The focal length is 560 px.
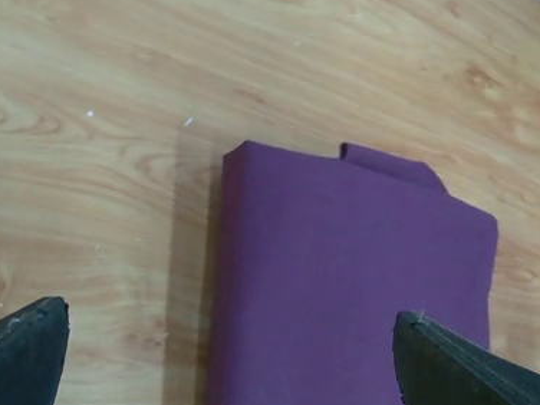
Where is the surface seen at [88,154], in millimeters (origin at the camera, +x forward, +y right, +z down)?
(313, -103, -27)

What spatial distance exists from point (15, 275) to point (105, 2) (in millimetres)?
176

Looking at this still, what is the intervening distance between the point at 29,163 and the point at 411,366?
235mm

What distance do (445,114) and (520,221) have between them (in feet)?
0.443

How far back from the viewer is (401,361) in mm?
140

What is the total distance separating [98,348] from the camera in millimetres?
289

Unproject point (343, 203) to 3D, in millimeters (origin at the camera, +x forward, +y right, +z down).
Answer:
(324, 41, 1)

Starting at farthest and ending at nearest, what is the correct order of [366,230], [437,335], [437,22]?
[437,22] → [366,230] → [437,335]

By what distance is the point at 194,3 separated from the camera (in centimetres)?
38.5

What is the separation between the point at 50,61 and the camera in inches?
12.33

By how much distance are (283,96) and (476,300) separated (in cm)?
19.3

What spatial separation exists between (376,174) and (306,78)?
0.423 feet

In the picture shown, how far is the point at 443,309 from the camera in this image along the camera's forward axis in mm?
357

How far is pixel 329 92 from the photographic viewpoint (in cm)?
44.4

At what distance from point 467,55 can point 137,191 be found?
0.394 meters

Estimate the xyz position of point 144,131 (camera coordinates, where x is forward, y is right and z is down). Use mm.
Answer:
(338, -76, -43)

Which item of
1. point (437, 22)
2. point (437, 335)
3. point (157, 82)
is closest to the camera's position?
point (437, 335)

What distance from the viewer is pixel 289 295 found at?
0.997ft

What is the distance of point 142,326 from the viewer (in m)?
0.307

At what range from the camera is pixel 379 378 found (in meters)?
0.327

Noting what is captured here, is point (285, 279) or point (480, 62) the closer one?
point (285, 279)

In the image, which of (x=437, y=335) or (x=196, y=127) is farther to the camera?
(x=196, y=127)

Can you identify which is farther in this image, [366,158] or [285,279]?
[366,158]
